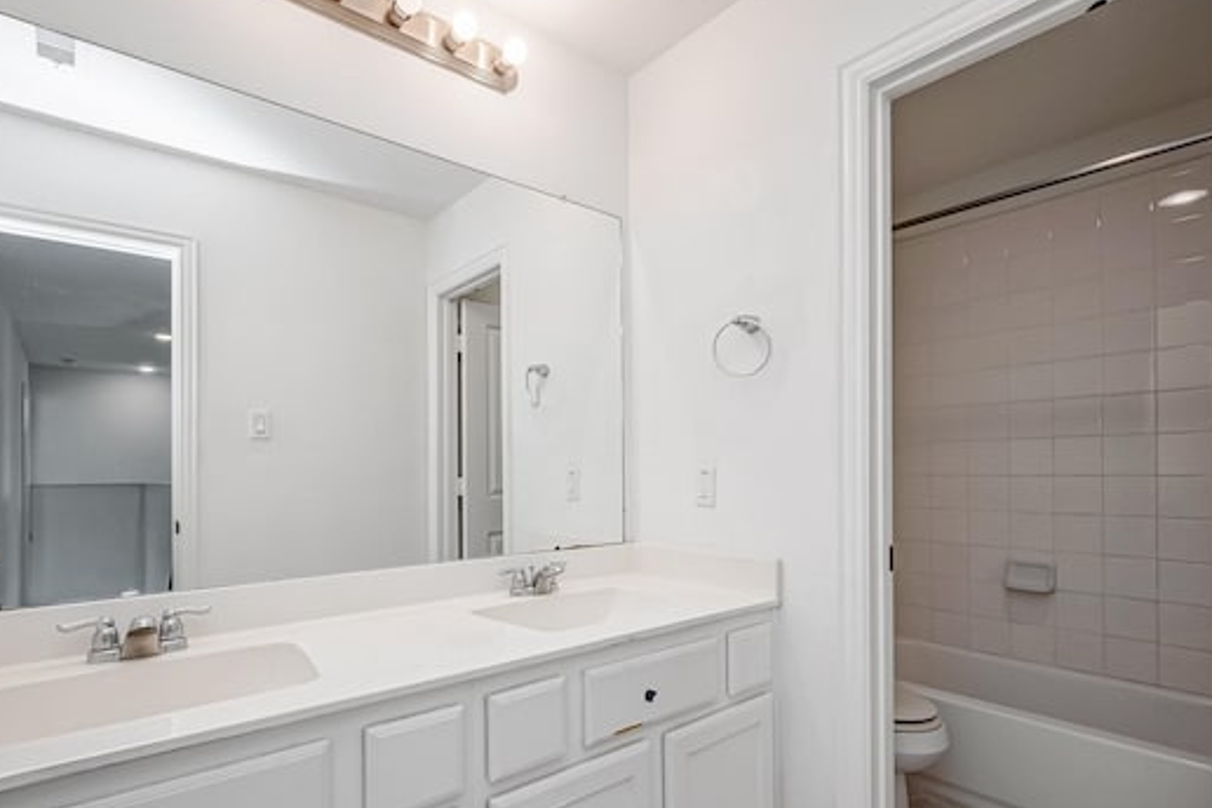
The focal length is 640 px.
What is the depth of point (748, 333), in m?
1.78
